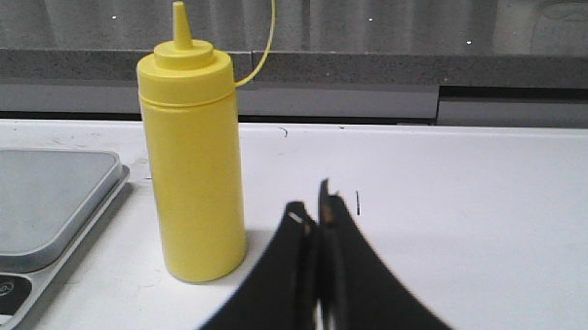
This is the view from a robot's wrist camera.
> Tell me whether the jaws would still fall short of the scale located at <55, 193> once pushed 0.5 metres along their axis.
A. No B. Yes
A.
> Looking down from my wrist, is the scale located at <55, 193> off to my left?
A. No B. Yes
B.
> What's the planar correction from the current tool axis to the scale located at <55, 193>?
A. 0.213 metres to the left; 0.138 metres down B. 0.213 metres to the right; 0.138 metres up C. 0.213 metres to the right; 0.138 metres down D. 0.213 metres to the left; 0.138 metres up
A.
